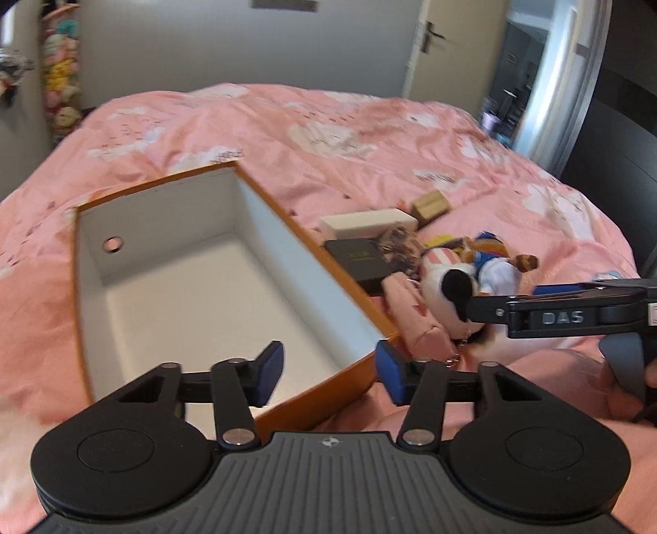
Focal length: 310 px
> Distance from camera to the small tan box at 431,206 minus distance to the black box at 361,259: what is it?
Just about 10.7 centimetres.
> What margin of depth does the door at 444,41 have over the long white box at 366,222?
Looks like 115.5 centimetres.
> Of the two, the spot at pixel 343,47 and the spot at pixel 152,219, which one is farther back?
The spot at pixel 343,47 is further.
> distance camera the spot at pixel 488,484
Its depth is about 4.1 centimetres.
